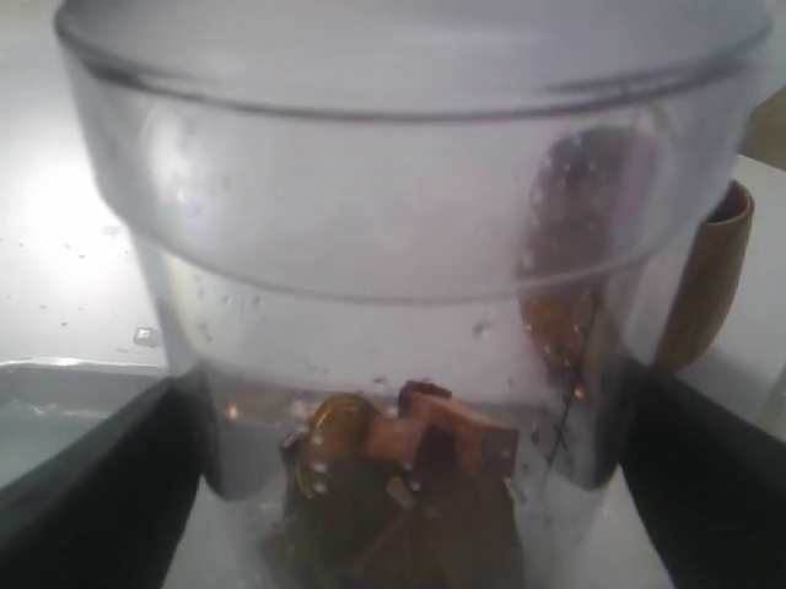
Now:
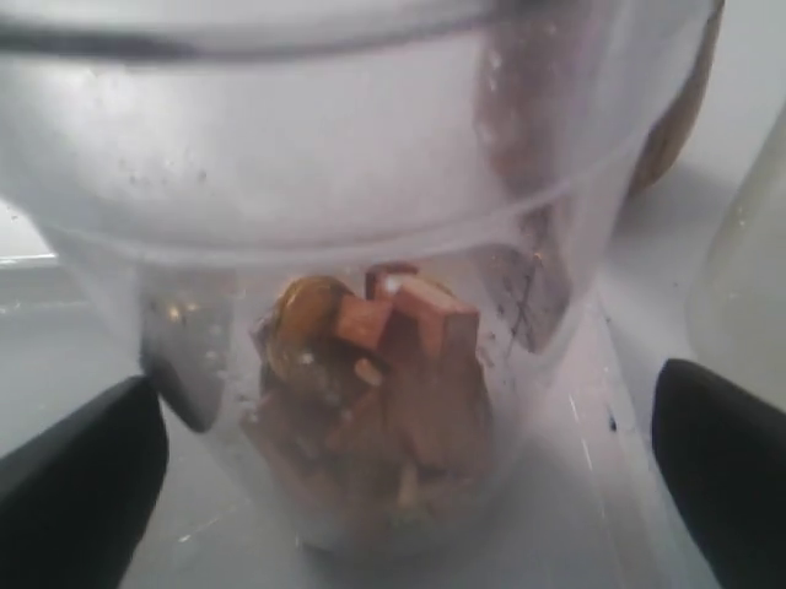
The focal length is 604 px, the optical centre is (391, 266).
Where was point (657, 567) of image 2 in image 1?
out of view
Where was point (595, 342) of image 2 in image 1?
[631, 529]
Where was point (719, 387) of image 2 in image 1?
on the gripper
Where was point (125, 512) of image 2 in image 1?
on the gripper
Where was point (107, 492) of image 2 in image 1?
on the gripper
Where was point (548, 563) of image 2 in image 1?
out of view
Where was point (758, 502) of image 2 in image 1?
on the gripper
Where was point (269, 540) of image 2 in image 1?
out of view
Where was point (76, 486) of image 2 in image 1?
on the gripper
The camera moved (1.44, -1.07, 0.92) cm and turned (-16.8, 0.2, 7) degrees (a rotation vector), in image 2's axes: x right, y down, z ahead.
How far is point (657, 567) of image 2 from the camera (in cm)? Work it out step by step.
Same point in image 1: out of view, so can't triangulate
Depth ≈ 15.4 cm
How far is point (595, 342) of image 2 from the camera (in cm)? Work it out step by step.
Same point in image 1: (631, 529)
Lens distortion: small
Corrected for the turn = (631, 529) rotated by (16.8, -0.2, -7) degrees = (629, 310)
Shift in x = 629 − 595 = 34 px
Pixels from centre = 629 − 391 = 238 px
Depth = (focal length × move right − pixels from centre × move ahead) / shift = (604 × 1.44 − 238 × 0.92) / 34 = (869.76 − 218.96) / 34 = 650.8 / 34 = 19.1 cm
